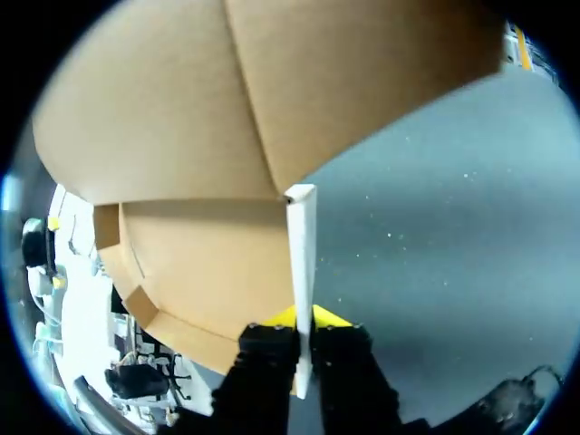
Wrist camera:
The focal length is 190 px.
How far into the scene is the surface at (214,362), counting from the camera?
=> 126 millimetres
Guess how far the surface at (391,159) is from the lens.
=> 168 millimetres
Is the distance from the camera to the surface at (316,279) greater than the distance to the surface at (376,265)?
=> yes
How far does the surface at (391,159) sit from the surface at (444,180)?
=> 60 millimetres
Say the depth of the surface at (444,180).
=> 128 millimetres
How far from the camera would you say the surface at (323,296) is?
=> 158 millimetres
